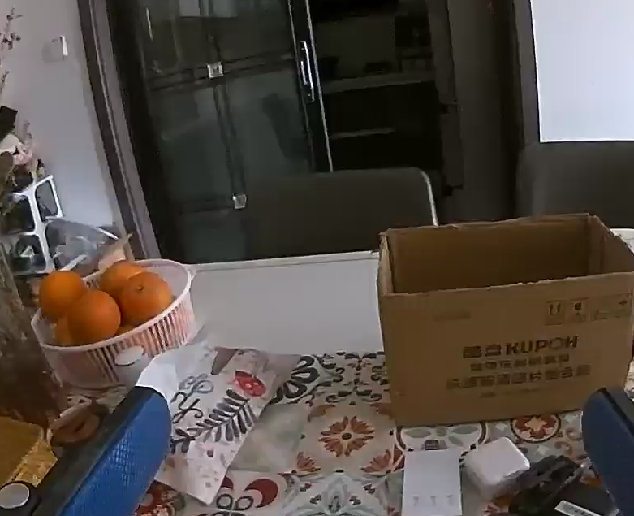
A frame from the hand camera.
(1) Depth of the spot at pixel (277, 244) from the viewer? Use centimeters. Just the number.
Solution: 93.1
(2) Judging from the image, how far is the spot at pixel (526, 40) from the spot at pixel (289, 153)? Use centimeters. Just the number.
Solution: 90.0
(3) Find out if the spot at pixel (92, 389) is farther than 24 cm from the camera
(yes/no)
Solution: yes
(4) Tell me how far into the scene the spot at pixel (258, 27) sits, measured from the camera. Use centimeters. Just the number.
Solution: 158.4
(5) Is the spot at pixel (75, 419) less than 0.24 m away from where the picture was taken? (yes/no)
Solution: no
